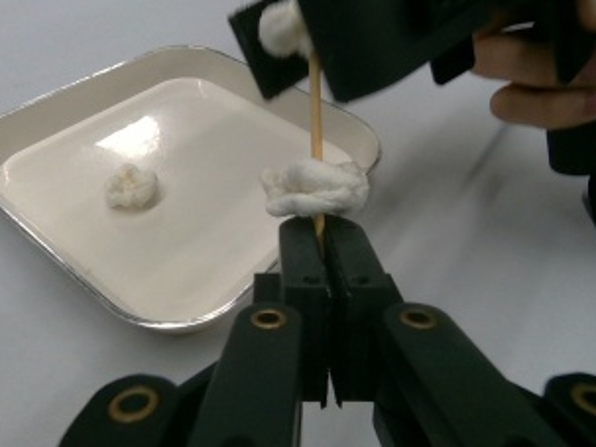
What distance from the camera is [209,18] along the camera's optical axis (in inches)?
12.92

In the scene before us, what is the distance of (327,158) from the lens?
223 mm

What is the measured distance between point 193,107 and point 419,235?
0.465ft

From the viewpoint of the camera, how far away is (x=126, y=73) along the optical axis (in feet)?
0.768

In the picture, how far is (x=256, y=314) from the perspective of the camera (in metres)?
0.071

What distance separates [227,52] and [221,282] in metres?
0.192

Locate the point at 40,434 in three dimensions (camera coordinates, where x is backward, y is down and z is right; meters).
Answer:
(-0.123, 0.063, -0.078)

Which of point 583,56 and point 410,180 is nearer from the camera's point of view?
point 583,56

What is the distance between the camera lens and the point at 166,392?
5.7 centimetres

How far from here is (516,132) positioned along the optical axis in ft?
0.869

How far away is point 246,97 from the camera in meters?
0.249

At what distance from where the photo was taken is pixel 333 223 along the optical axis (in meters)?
0.096

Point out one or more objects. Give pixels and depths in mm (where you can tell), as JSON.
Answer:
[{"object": "white fluffy ball", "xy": [313, 188], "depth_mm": 87}, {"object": "thin wooden skewer", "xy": [313, 99]}]

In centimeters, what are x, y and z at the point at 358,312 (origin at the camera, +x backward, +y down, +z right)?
(-7.4, 1.5, 1.0)

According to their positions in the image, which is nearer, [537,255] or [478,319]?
[478,319]

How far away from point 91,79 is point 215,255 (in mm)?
125

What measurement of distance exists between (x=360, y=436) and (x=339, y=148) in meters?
0.142

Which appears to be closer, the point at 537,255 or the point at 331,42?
the point at 331,42
